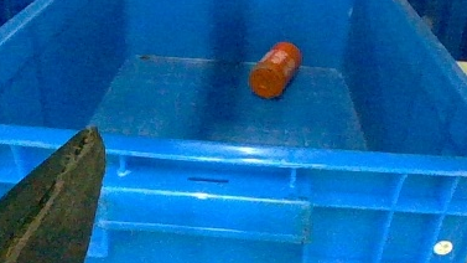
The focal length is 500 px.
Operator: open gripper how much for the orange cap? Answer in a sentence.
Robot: The orange cap has a width of 44 millimeters.
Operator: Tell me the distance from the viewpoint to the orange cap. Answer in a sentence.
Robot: Along the camera's viewing axis, the orange cap is 587 millimeters out.
